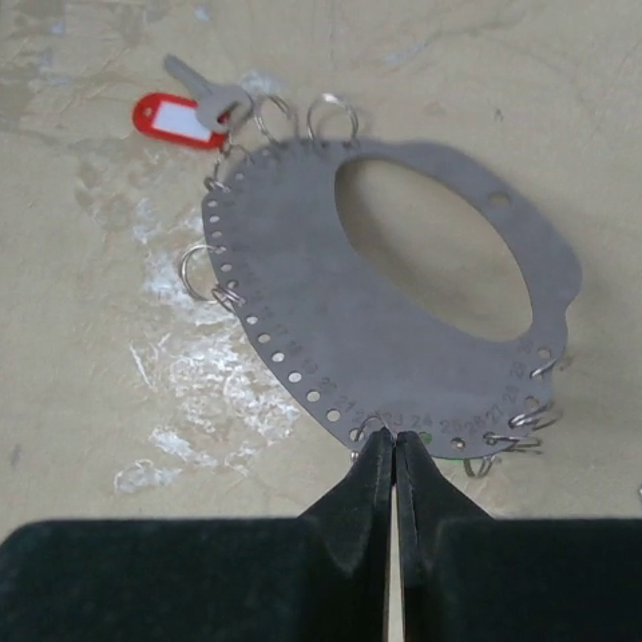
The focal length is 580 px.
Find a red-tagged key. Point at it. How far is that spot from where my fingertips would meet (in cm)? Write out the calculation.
Where the fingertips would meet: pixel (395, 431), depth ≈ 14.8 cm
Red-tagged key: pixel (165, 121), depth ≈ 27.0 cm
Ahead = object depth - fingertip depth = 27.0 - 14.8 = 12.2 cm
Right of the fingertips ≈ -10.9 cm
Down from the fingertips ≈ -12.3 cm
Straight-line distance = √(ahead² + right² + down²) = √(12.2² + (-10.9)² + (-12.3)²) = 20.5 cm
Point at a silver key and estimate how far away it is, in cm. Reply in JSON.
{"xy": [224, 99], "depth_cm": 26.9}
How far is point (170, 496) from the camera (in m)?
0.257
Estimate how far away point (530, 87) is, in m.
0.252
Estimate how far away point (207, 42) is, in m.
0.274
